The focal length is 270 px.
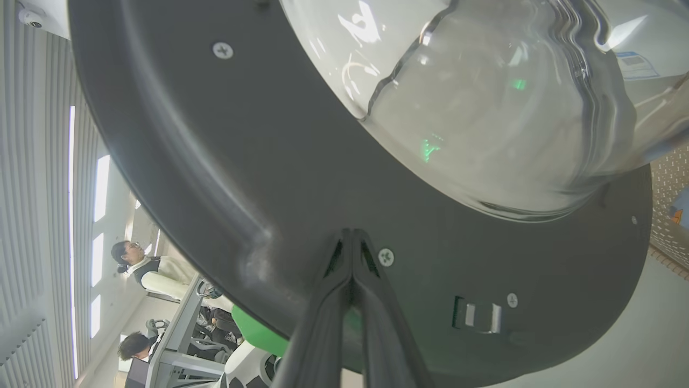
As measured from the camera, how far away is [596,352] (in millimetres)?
387

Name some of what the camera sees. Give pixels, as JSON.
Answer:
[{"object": "washing machine door", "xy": [215, 161]}]

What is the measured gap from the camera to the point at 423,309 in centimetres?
11.9

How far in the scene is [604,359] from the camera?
375 millimetres
